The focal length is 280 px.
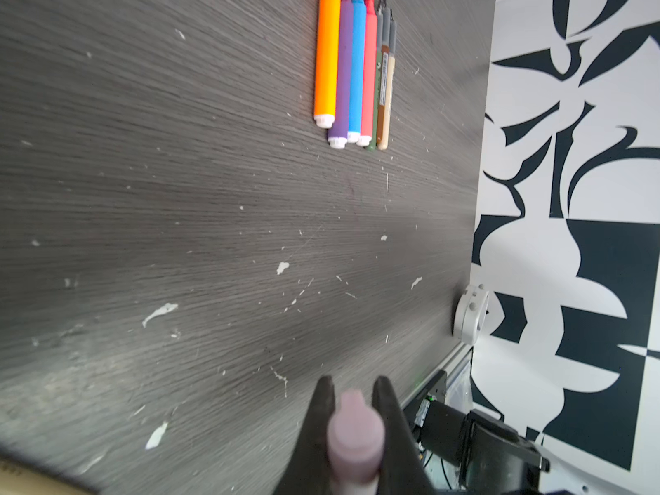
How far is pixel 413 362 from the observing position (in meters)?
0.396

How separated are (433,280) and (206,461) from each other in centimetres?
35.0

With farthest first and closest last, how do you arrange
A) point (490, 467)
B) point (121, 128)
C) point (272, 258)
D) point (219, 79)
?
point (490, 467) → point (272, 258) → point (219, 79) → point (121, 128)

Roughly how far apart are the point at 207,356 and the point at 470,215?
53.8 cm

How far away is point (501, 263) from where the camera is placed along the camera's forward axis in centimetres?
60.4

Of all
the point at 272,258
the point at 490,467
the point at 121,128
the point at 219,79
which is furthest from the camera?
the point at 490,467

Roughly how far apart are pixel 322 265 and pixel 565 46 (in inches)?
26.67

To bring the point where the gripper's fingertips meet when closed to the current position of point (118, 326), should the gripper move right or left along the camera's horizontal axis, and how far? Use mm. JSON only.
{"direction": "left", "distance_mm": 102}

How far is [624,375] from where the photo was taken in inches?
18.79

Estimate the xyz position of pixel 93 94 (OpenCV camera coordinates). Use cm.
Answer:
(-9.6, -5.8, 11.8)

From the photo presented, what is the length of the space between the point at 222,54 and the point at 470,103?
1.545ft

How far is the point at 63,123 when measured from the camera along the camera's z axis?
0.371 ft

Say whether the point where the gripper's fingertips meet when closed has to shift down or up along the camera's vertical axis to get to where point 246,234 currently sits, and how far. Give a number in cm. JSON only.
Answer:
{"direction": "up", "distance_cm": 5.5}

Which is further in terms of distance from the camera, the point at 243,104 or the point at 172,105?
the point at 243,104

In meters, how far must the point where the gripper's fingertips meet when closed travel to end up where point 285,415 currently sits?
0.149

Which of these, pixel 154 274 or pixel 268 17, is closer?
pixel 154 274

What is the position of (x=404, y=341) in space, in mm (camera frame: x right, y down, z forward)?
(101, 117, 368)

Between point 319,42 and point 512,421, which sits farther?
point 512,421

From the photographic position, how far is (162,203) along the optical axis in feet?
0.464

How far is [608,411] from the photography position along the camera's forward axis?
496mm

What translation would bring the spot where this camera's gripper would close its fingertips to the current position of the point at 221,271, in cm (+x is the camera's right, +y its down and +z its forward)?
(-6.9, -3.5, 7.2)

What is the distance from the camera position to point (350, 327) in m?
0.272

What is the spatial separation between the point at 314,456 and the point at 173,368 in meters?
0.122

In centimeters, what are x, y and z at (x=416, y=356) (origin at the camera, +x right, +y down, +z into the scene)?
(12.7, 14.8, 40.0)

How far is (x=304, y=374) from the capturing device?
0.753ft

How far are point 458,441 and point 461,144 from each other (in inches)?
16.62

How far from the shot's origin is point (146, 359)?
0.476ft
